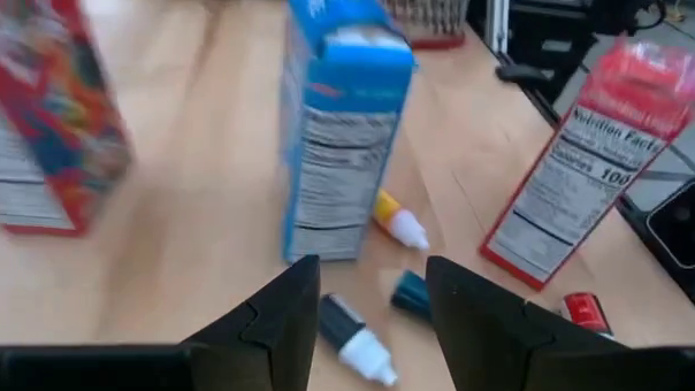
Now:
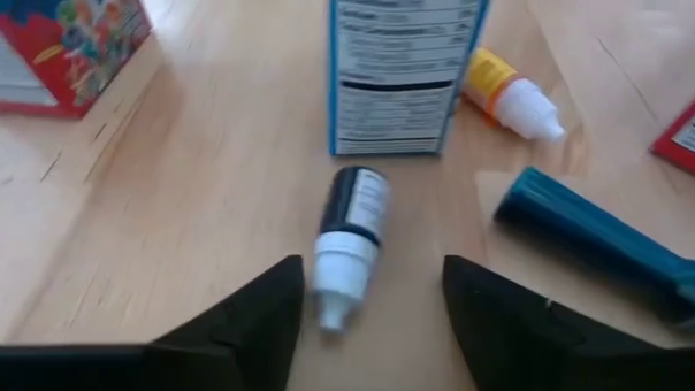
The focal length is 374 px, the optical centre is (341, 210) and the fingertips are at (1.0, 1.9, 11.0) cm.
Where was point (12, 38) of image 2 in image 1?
[50, 187]
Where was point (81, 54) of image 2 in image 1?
[88, 188]
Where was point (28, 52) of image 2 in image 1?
[61, 194]
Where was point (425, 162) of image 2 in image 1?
[347, 265]
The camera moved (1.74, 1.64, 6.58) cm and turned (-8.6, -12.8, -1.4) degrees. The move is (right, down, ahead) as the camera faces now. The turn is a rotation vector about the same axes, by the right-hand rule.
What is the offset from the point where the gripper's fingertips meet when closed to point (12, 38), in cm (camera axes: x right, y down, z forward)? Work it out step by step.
In image 1: (50, 187)
Lens distortion: small
Without the rotation = (50, 187) rotated by (8.6, 12.8, 1.4) degrees = (163, 131)
Disparity in x = 163 - 12 = 151 px
Pixels from centre = 163 - 341 = -178 px
Depth = (focal length * move right - pixels from centre * move ahead) / disparity = (374 * 1.74 - (-178) * 6.58) / 151 = (650.76 - (-1171.24)) / 151 = 1822 / 151 = 12.1 cm
Right of the camera ~ -10.8 cm
Down from the camera ~ -5.6 cm
Offset = (right, down, depth) - fingertips = (-10.8, -5.6, 12.1) - (1.0, 1.9, 11.0) = (-11.8, -7.5, 1.1) cm
Between the fingers? no
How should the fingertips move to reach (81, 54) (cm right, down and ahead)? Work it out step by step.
In image 1: (88, 188)
Lens distortion: small
Without the rotation = (88, 188) rotated by (8.6, 12.8, 1.4) degrees = (193, 132)
Disparity in x = 193 - 81 = 112 px
Pixels from centre = 193 - 341 = -148 px
Depth = (focal length * move right - pixels from centre * move ahead) / disparity = (374 * 1.74 - (-148) * 6.58) / 112 = (650.76 - (-973.84)) / 112 = 1624.6 / 112 = 14.5 cm
Right of the camera = (x - centre x) * depth / focal length = (81 - 341) * 14.5 / 374 = -10.1 cm
Down from the camera = (y - centre y) * depth / focal length = (54 - 210) * 14.5 / 374 = -6.0 cm
Offset = (right, down, depth) - fingertips = (-10.1, -6.0, 14.5) - (1.0, 1.9, 11.0) = (-11.1, -7.9, 3.5) cm
Between the fingers? no
